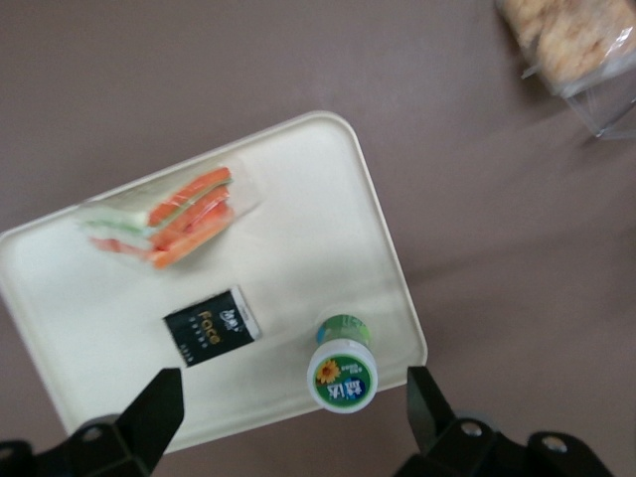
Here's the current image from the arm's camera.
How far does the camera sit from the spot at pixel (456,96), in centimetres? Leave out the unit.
33.8
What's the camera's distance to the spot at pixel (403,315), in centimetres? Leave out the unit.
36.7
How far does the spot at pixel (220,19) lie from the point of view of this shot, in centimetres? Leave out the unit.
34.2
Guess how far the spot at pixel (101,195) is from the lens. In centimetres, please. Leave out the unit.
37.1
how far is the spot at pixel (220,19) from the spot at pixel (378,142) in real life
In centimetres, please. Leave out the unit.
18.1
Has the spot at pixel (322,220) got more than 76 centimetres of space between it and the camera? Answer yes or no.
no
